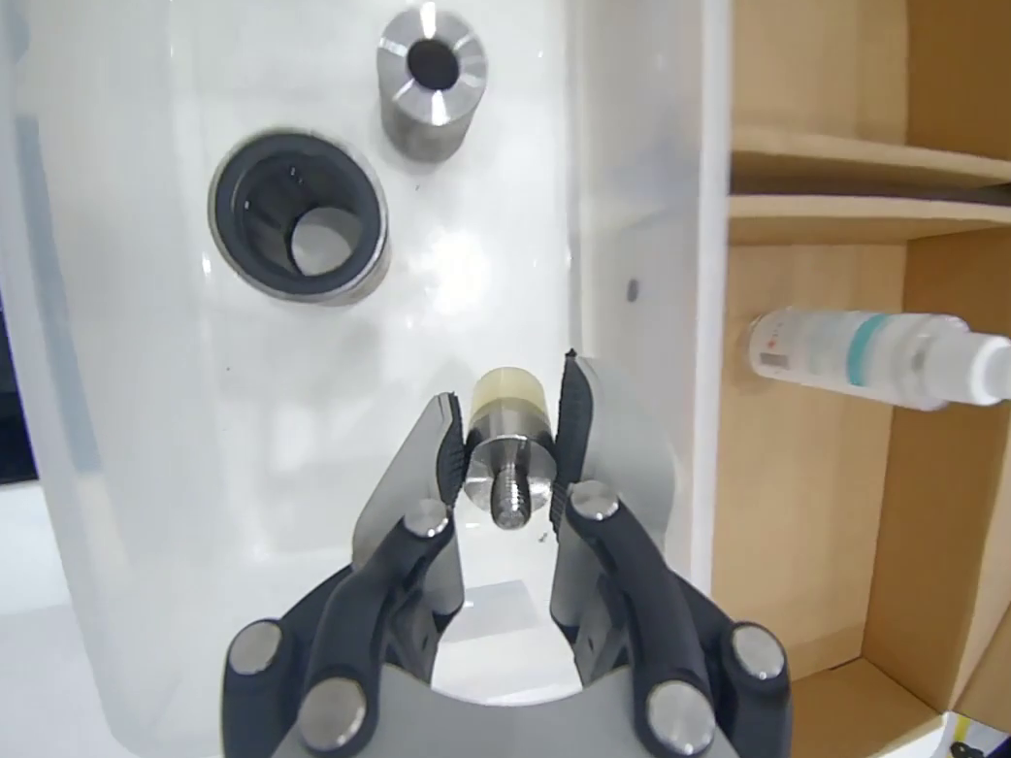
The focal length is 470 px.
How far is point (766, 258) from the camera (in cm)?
25.7
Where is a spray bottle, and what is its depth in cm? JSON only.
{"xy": [894, 359], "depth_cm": 18.1}
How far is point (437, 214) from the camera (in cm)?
21.5
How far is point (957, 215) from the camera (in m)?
0.204
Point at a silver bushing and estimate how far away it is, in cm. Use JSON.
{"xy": [428, 81], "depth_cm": 15.9}
